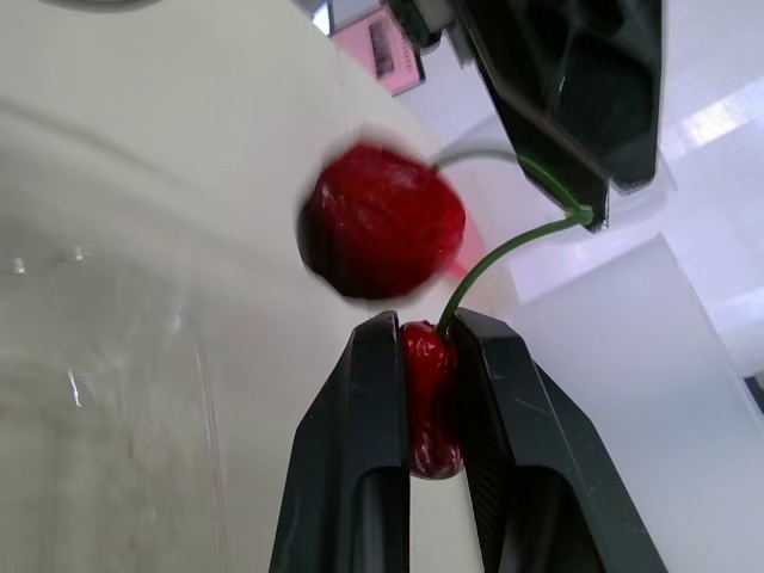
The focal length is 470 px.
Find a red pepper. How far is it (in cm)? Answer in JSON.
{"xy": [380, 226], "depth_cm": 8.3}
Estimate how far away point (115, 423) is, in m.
0.205
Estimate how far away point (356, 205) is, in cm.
8.3
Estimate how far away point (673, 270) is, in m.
0.352
